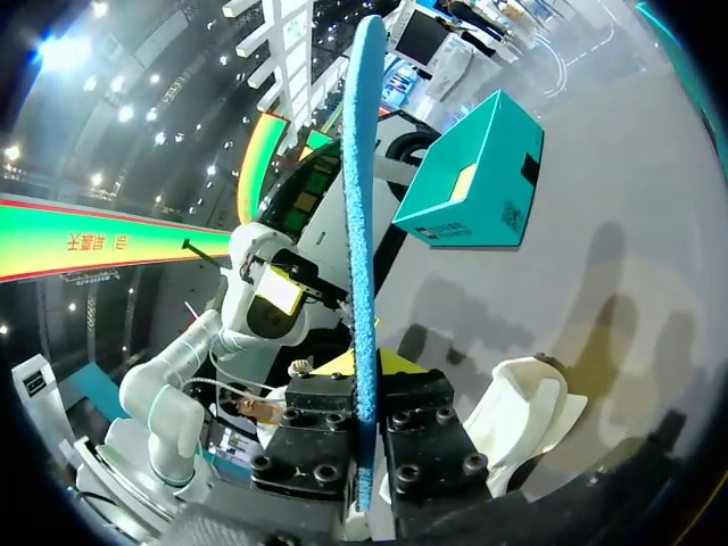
Checking: how far is the spot at (471, 222) from my camera right now? Give it in centimeters. Digits only. 38.7
Which is farther from the spot the photo was taken from, the spot at (506, 399) or the spot at (551, 271)? spot at (551, 271)
distance from camera to the spot at (528, 242)? Give it in centimeters. Digits only. 34.2
Estimate the camera's range to the spot at (279, 105). Give it in centimeters. Digits only. 577.7
